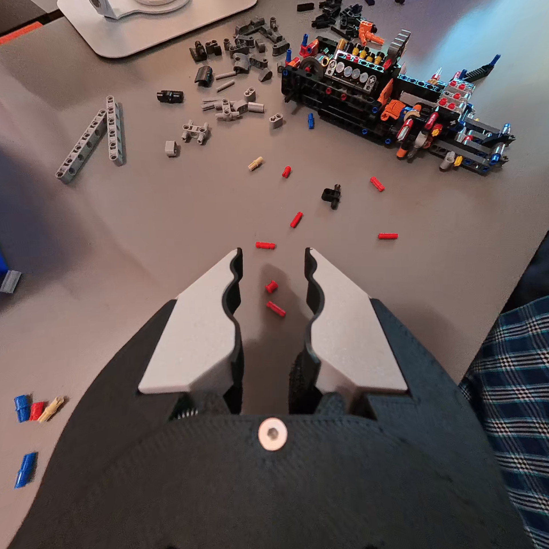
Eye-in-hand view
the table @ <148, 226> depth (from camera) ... 19.5 centimeters
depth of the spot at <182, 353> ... 7.1 centimeters
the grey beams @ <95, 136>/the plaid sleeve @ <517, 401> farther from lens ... the grey beams
